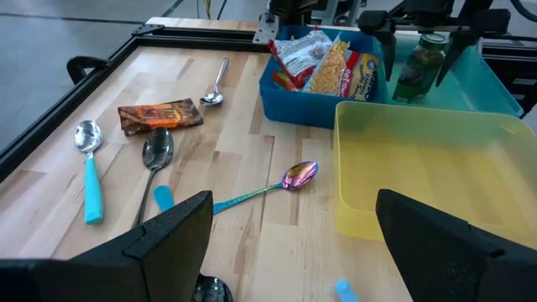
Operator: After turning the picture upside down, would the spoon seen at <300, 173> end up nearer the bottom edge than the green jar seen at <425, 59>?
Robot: no
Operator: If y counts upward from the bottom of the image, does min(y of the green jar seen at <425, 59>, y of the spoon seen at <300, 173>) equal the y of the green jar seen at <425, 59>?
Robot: no
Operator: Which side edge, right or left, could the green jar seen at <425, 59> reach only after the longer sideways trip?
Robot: left
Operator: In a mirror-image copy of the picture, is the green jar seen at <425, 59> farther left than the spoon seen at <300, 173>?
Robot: yes
